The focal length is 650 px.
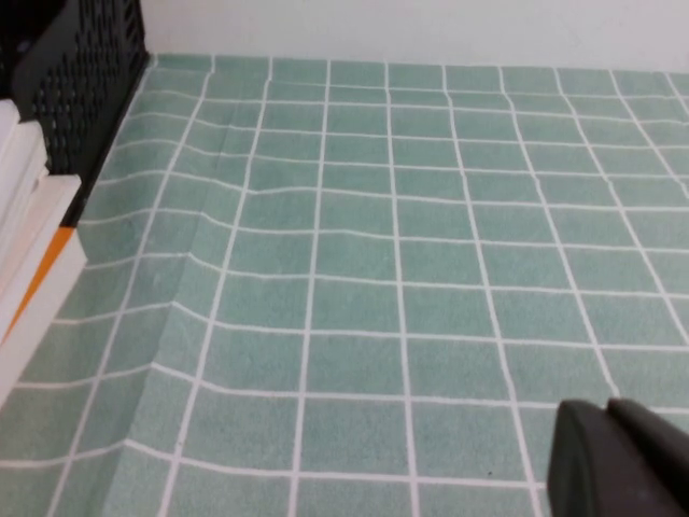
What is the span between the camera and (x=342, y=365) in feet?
0.981

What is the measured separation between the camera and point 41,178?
0.288 m

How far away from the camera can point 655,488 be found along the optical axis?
0.272ft

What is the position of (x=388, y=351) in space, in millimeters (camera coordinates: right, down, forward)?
(25, 41, 307)

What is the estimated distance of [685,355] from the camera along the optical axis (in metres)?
0.316

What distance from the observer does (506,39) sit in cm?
51.4

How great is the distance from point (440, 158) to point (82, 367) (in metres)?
0.255

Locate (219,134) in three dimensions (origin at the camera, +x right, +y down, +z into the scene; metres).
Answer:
(-0.078, -0.088, 0.434)

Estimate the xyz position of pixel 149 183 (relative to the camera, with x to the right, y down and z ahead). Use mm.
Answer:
(-111, -49, 387)

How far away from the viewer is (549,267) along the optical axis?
355 millimetres

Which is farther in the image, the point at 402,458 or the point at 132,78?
the point at 132,78

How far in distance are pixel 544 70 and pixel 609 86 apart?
2.02 inches

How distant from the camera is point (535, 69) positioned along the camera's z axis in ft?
1.719

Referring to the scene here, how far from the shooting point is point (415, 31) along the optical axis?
51.0cm

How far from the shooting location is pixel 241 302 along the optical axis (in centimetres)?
32.4

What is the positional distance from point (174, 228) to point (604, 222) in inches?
9.78

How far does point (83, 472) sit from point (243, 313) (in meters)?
0.101

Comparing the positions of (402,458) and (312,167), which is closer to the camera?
(402,458)

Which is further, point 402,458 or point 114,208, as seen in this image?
point 114,208

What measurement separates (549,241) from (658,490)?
303 millimetres

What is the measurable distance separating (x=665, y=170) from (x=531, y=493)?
0.265 m
